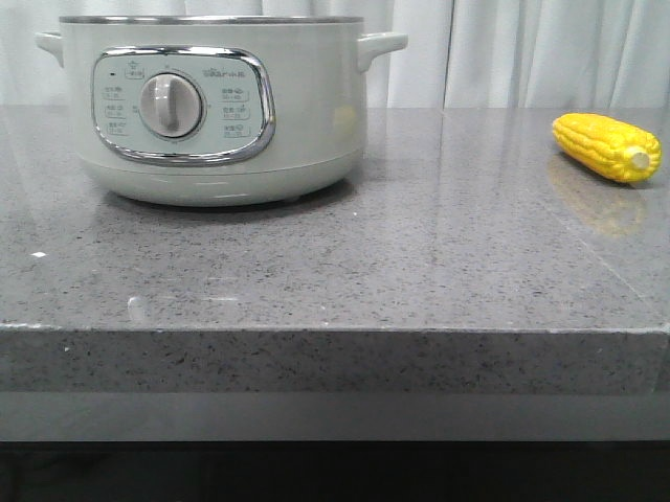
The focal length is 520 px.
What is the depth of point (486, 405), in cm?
29.3
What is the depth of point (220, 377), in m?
0.261
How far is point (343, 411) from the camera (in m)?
0.294
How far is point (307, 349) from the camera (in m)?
0.255
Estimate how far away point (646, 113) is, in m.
0.833
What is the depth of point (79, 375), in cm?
26.1
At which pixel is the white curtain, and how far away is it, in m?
(454, 53), 0.800 m
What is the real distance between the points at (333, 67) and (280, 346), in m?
0.213
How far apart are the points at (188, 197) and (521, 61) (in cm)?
68.4
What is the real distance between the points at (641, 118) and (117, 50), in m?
0.816
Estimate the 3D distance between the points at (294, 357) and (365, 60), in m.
0.249
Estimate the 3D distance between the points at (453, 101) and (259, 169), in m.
0.565
